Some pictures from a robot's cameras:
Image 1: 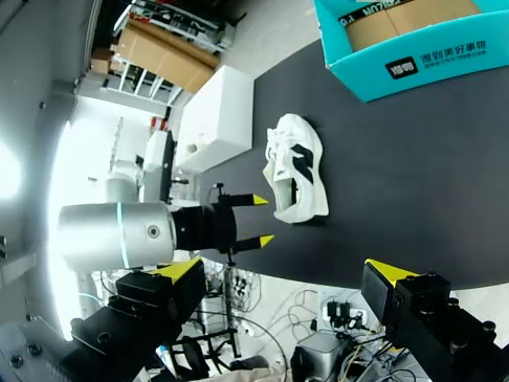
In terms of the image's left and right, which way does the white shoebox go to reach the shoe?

right

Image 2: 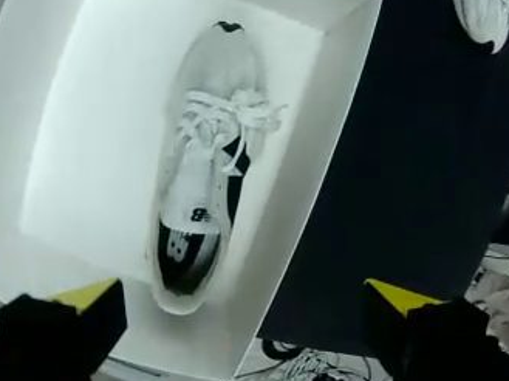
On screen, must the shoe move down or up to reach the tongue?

down

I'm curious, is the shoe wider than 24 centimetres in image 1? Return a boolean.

false

